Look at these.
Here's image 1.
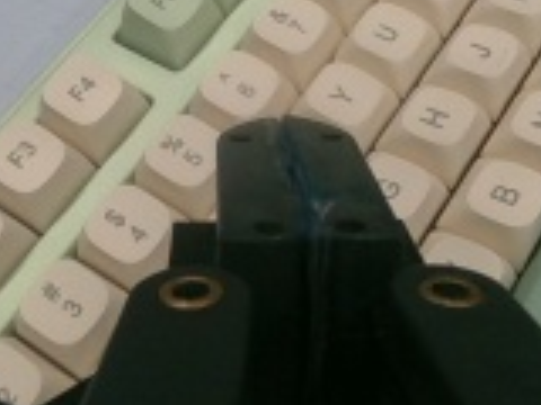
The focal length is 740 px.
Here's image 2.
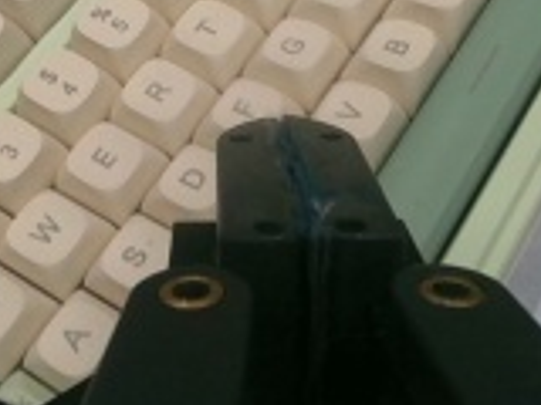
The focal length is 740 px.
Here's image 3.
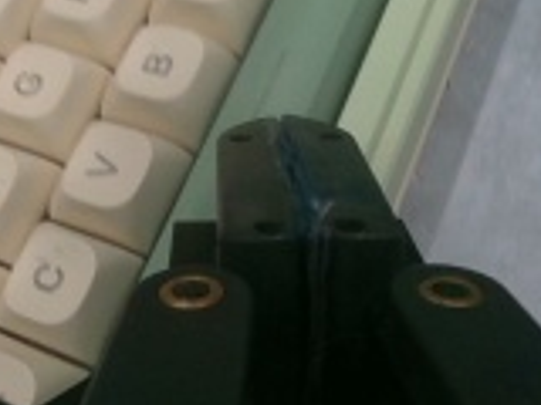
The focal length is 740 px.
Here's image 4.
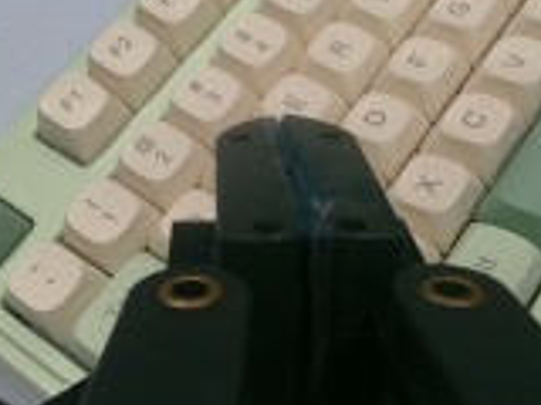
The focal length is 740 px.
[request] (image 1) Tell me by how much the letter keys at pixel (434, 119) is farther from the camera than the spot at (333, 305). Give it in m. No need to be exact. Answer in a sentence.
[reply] The letter keys at pixel (434, 119) are farther from the camera than the spot at (333, 305) by 0.06 meters.
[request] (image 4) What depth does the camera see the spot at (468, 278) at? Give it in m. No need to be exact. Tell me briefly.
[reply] The spot at (468, 278) sits 0.08 meters from the camera.
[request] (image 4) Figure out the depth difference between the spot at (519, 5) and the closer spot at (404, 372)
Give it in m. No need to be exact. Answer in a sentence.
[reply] The range offset of the spot at (519, 5) beyond the spot at (404, 372) is 0.11 meters.
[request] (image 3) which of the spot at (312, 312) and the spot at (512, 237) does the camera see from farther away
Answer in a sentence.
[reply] Between the spot at (512, 237) and the spot at (312, 312), the one that lies farther from the camera is the spot at (512, 237).
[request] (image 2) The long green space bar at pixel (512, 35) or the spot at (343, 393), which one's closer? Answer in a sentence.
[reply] The spot at (343, 393) and the long green space bar at pixel (512, 35) differ in depth, and the closer of them is the spot at (343, 393).
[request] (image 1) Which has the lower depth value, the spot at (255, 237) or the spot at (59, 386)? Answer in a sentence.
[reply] When the spot at (255, 237) and the spot at (59, 386) are compared by distance to the camera, the closer is the spot at (255, 237).
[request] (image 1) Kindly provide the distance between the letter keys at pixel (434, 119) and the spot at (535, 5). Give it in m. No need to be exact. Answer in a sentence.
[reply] The estimated distance from the spot at (535, 5) to the letter keys at pixel (434, 119) is 0.04 meters.
